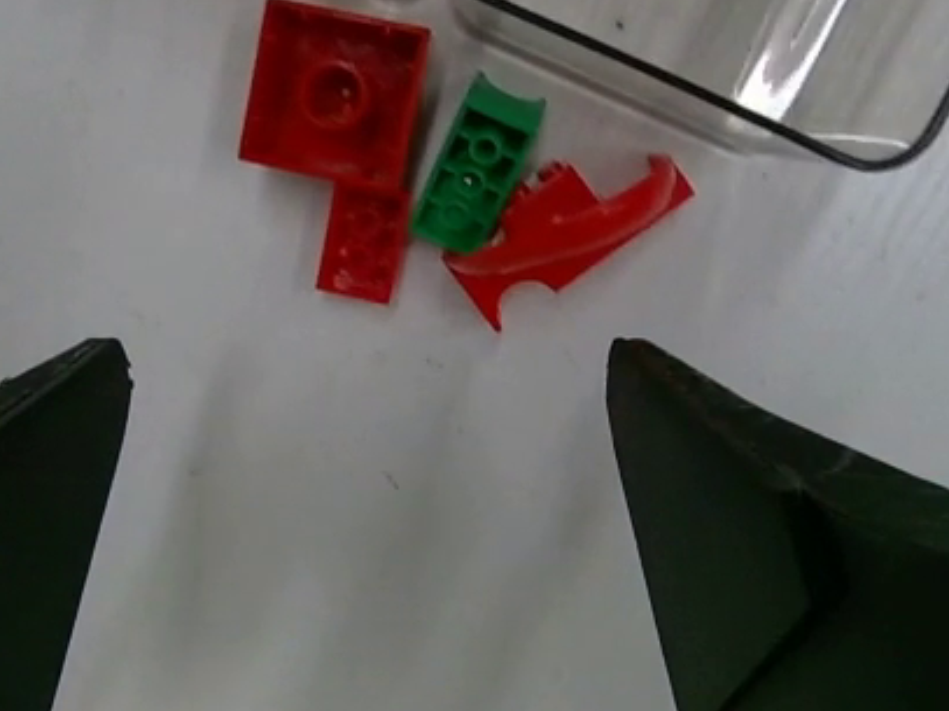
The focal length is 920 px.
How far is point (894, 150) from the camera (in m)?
0.185
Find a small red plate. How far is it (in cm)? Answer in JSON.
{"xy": [364, 248], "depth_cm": 18.9}
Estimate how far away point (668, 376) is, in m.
0.122
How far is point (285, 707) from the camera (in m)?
0.216
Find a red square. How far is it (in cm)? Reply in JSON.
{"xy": [334, 94], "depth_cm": 17.5}
